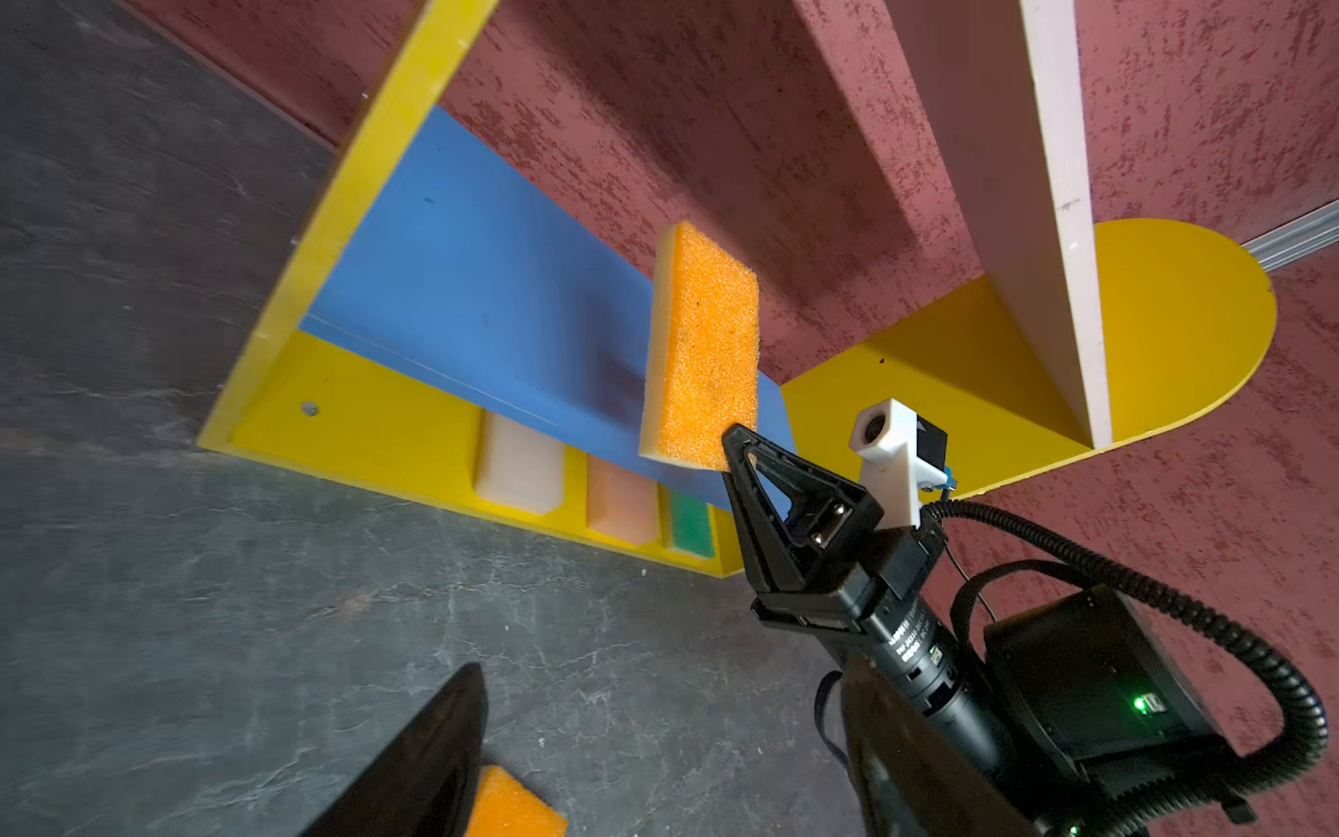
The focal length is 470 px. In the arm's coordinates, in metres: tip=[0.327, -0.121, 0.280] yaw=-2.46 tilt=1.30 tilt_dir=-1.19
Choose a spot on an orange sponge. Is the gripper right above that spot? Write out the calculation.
Orange sponge: at (704, 303)
Where the gripper would land: (249, 785)
Offset right in the image ≈ 0.050 m
Offset up in the image ≈ 0.177 m
Image right, in the arm's axes = (cos(yaw), sin(yaw)) = (cos(-2.46), sin(-2.46)) = (-0.777, -0.630)
Image up, in the arm's axes = (-sin(yaw), cos(yaw)) = (0.630, -0.777)
Move = offset right × image right + offset up × image up = 0.050 × (-0.777, -0.630) + 0.177 × (0.630, -0.777) = (0.073, -0.169) m
New position = tip + move = (0.327, -0.121) + (0.073, -0.169) = (0.400, -0.290) m
Distance to move = √(0.073² + (-0.169)²) = 0.184 m
Lined up (within 0.02 m)? 0.184 ≥ 0.02, so no
